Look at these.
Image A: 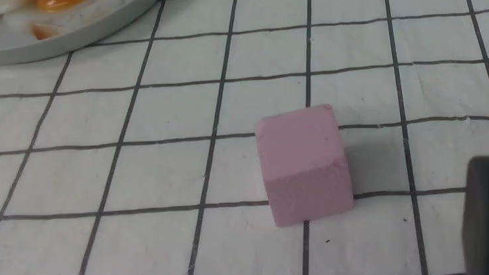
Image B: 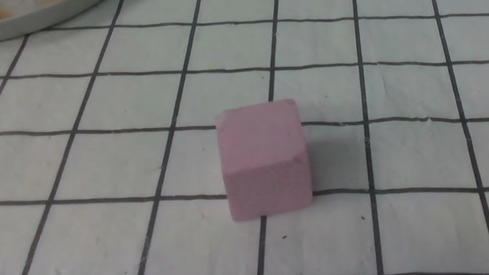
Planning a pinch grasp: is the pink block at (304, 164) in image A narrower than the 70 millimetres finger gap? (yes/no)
Yes.
